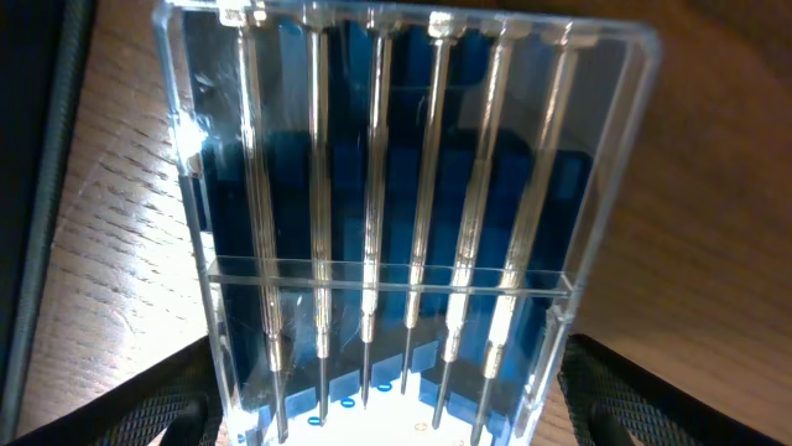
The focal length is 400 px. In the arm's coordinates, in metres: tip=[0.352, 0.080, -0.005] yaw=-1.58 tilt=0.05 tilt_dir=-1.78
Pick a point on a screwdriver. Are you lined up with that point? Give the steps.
Screwdriver: at (447, 26)
Where the gripper would land: (391, 368)
Error right in the picture ≈ 0.008 m
Error up in the picture ≈ 0.073 m
Picture right, in the arm's axes = (cos(yaw), sin(yaw)) = (cos(-1.58), sin(-1.58)) = (-0.009, -1.000)
Picture up, in the arm's axes = (-sin(yaw), cos(yaw)) = (1.000, -0.009)
Move = error right · picture right + error up · picture up = 0.008 · (-0.009, -1.000) + 0.073 · (1.000, -0.009) = (0.073, -0.009) m
New position = tip + move = (0.352, 0.080) + (0.073, -0.009) = (0.425, 0.071) m
Distance to move = √(0.073² + (-0.009)²) = 0.074 m
Lined up (within 0.02 m)? 0.074 ≥ 0.02, so no
